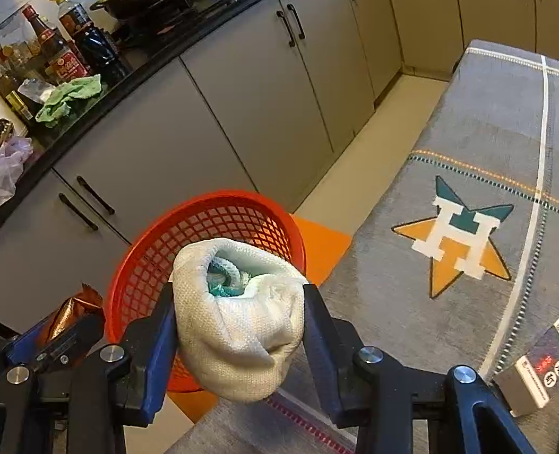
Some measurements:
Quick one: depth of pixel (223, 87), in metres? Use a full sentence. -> The range from the camera to pixel (223, 87) is 0.790m.
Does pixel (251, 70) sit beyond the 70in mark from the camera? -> No
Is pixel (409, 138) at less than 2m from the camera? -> Yes
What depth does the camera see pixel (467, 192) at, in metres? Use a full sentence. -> The camera is separated from pixel (467, 192) by 0.245m.
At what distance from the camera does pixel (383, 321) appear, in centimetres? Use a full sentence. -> Pixel (383, 321) sits 21.0cm from the camera.
